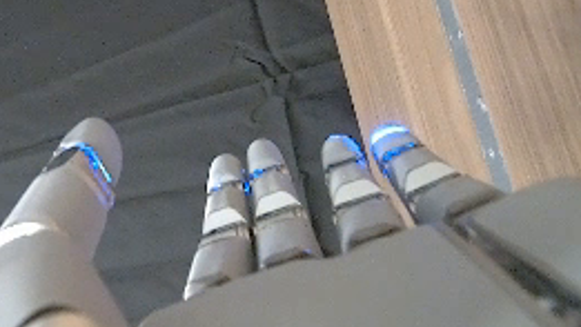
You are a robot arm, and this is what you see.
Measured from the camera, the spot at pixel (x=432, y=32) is 12 in away.
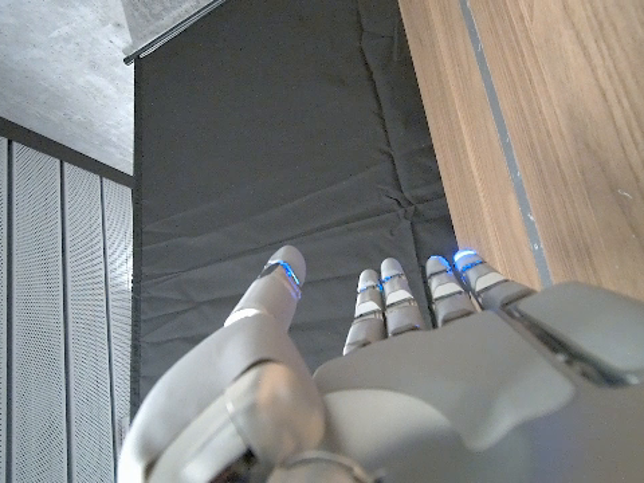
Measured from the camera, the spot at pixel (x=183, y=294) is 31 in away.
